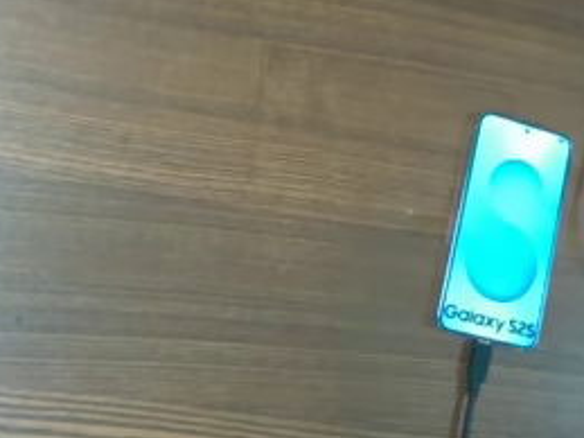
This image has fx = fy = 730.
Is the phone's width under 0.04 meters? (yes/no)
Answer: no
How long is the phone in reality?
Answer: Around 0.145 meters, longest side.
